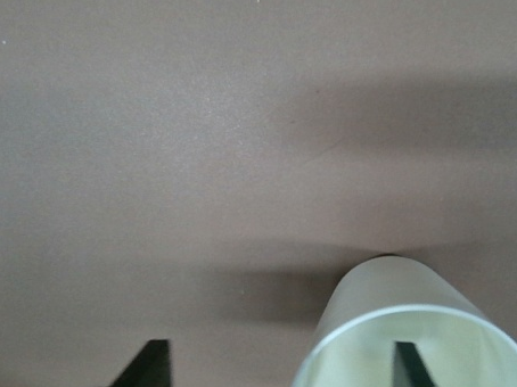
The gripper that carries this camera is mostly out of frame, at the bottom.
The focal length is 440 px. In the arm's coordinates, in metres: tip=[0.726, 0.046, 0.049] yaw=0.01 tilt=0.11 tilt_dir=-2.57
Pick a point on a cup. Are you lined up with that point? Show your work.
Cup: pixel (390, 301)
Where the gripper would land: (297, 314)
Error right in the image ~ 0.038 m
Error up in the image ~ 0.036 m
Image right, in the arm's axes = (cos(yaw), sin(yaw)) = (cos(0.01), sin(0.01)) = (1.000, 0.010)
Image up, in the arm's axes = (-sin(yaw), cos(yaw)) = (-0.010, 1.000)
Move = error right * image right + error up * image up = 0.038 * (1.000, 0.010) + 0.036 * (-0.010, 1.000) = (0.038, 0.036) m
Target = tip + move = (0.726, 0.046) + (0.038, 0.036) = (0.764, 0.082) m
Distance to move = sqrt(0.038**2 + 0.036**2) = 0.052 m
Lined up (within 0.02 m)? 0.052 >= 0.02, so no
